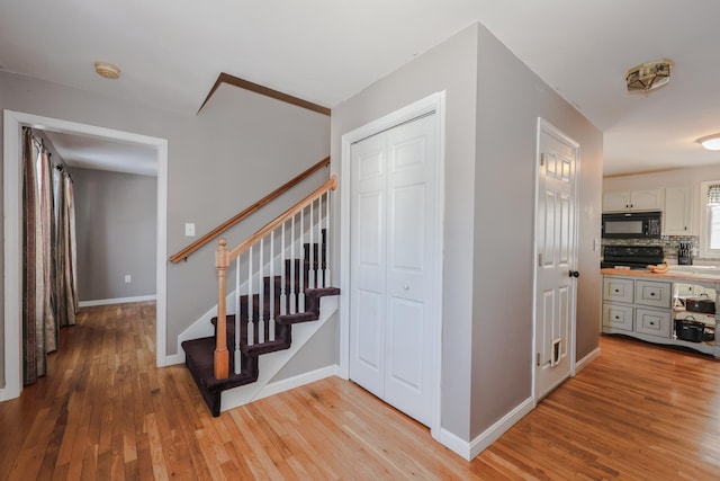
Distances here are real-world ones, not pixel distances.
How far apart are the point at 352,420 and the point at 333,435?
0.19 meters

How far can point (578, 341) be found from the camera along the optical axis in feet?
9.29

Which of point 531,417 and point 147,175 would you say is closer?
point 531,417

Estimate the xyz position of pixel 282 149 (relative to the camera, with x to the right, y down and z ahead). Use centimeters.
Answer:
(-88, -104, 360)

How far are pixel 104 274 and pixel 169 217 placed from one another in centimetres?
361

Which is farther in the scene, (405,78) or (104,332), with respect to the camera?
(104,332)

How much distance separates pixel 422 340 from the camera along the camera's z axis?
1.98m

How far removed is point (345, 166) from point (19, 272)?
8.21 ft

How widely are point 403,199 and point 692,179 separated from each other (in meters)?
4.94

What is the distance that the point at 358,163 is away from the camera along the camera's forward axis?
250cm

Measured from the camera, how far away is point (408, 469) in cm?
161

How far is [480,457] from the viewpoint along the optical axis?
1.70 m

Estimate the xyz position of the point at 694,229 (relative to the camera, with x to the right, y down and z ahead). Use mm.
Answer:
(4520, -152, 4242)

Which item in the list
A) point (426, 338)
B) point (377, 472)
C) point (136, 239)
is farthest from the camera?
point (136, 239)

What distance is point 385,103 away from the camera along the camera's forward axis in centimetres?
221

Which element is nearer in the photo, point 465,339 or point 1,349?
point 465,339

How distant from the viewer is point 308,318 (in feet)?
7.94

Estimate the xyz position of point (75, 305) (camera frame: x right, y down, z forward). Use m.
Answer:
(-4.02, 0.92, 4.44)

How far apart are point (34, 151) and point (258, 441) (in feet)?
9.57

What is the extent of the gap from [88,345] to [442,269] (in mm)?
3826

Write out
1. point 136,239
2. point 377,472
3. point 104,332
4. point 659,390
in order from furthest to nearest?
point 136,239, point 104,332, point 659,390, point 377,472

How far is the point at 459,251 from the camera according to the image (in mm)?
1723

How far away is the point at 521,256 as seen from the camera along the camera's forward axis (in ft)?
6.66
